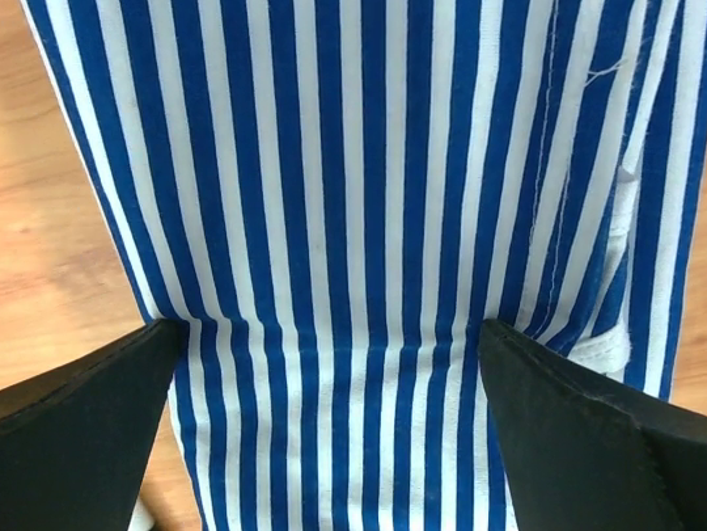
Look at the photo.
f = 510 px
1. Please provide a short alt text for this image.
Striped fabric between the dark fingers of a gripper.
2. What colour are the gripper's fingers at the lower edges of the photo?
Black or dark grey
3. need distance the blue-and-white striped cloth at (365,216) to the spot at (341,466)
8.2 cm
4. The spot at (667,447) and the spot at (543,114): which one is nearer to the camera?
The spot at (667,447)
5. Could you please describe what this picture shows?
The picture shows a blue-and-white striped fabric item positioned between two dark gripper fingers, above a surface with a wood-grain appearance.
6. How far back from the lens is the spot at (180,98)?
12.0 cm
